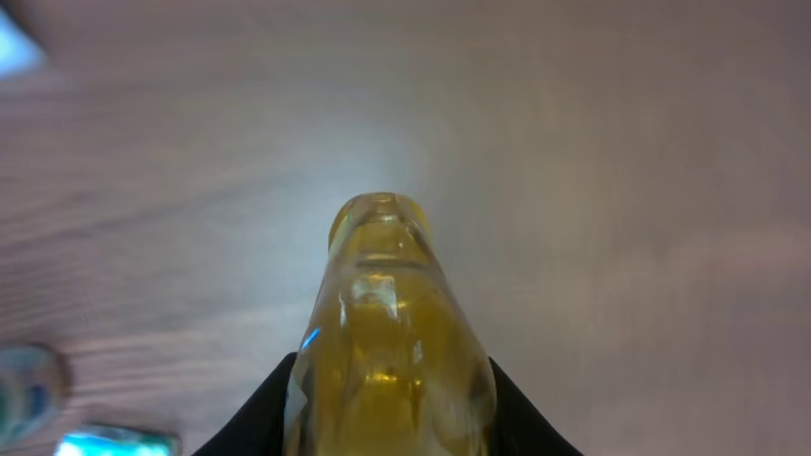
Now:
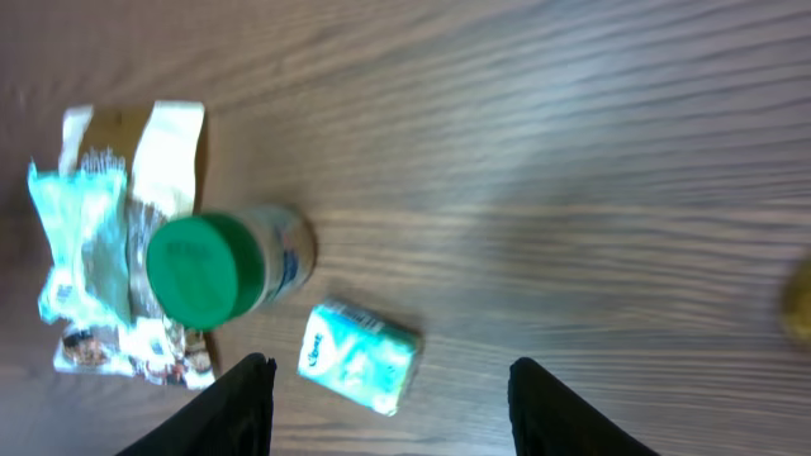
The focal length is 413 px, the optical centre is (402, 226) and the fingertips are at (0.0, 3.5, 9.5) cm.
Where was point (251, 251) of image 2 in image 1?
out of view
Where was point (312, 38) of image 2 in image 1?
[65, 201]
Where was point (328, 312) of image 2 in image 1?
[81, 438]
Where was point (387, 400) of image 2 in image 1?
out of view
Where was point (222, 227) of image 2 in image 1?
out of view
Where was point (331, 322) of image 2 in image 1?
[84, 447]
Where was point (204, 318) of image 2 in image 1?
out of view
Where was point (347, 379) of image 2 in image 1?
out of view
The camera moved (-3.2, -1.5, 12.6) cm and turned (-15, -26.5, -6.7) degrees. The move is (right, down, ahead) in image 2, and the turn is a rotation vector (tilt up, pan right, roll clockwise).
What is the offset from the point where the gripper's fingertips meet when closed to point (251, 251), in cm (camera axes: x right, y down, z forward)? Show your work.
Same point in image 1: out of view, so can't triangulate
Estimated depth ~ 23.0 cm
Right of the camera = (x - centre x) * depth / focal length = (251 - 402) * 23.0 / 413 = -8.4 cm
Down from the camera = (y - centre y) * depth / focal length = (251 - 226) * 23.0 / 413 = 1.4 cm
Offset = (right, down, depth) - fingertips = (-8.4, 1.4, 23.0) - (0.0, 3.5, 9.5) = (-8.4, -2.1, 13.5) cm
Would the fingertips close on that exact spot? no
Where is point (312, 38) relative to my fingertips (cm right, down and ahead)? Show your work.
Same point in image 1: (65, 201)
Lens distortion: small
Corrected for the turn = (65, 201) rotated by (15, 26.5, 6.7) degrees = (309, 81)
Parallax in y = 81 - 38 = 43 px
Pixels from centre = 81 - 226 = -145 px
Depth = (focal length * move down - pixels from centre * move ahead) / parallax = (413 * (-1.5) - (-145) * 12.6) / 43 = (-619.5 - (-1827)) / 43 = 1207.5 / 43 = 28.1 cm
Right of the camera = (x - centre x) * depth / focal length = (312 - 402) * 28.1 / 413 = -6.1 cm
Down from the camera = (y - centre y) * depth / focal length = (38 - 226) * 28.1 / 413 = -12.8 cm
Offset = (right, down, depth) - fingertips = (-6.1, -12.8, 28.1) - (0.0, 3.5, 9.5) = (-6.1, -16.3, 18.6) cm
Would the fingertips close on that exact spot? no
